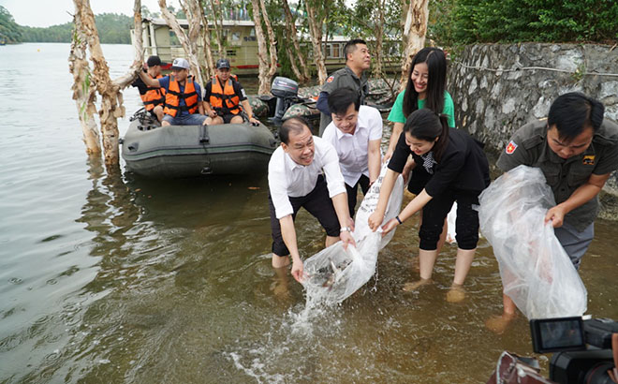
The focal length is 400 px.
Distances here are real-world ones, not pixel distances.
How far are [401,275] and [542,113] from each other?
2842 mm

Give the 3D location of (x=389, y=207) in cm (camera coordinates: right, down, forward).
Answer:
(62, 12, 310)

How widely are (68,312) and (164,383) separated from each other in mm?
1372

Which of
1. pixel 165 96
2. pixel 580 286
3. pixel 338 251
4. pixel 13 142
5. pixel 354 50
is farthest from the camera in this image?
pixel 13 142

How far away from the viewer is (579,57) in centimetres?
443

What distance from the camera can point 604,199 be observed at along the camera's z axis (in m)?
4.22

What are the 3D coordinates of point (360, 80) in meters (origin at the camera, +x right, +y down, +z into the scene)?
(0.49, -1.07, 3.87)

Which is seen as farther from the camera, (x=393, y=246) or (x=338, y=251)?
(x=393, y=246)

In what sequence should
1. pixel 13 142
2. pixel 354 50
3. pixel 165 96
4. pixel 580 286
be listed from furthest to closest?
1. pixel 13 142
2. pixel 165 96
3. pixel 354 50
4. pixel 580 286

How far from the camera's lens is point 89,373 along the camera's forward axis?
8.56 feet

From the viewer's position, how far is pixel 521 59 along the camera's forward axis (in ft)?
16.8

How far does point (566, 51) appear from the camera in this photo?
456cm

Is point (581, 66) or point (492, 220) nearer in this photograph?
point (492, 220)

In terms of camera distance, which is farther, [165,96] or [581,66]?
[165,96]

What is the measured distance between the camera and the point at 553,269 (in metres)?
2.17

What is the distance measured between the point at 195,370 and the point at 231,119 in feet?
16.4

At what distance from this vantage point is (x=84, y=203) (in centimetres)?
589

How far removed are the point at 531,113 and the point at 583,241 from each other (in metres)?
3.03

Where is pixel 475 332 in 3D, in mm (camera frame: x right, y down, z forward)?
(1136, 963, 2752)

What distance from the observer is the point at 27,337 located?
302 cm

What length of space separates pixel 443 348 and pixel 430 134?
1.40 m

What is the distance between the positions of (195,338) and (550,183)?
8.31ft

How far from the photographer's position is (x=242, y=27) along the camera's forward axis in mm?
23766
